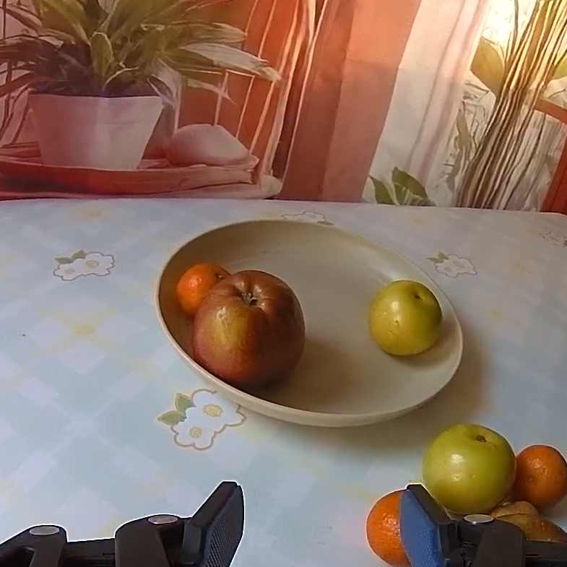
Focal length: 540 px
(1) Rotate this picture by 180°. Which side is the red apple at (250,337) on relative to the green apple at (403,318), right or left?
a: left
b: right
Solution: b: right
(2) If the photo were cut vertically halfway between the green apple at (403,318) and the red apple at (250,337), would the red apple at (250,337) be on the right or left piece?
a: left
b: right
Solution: a: left
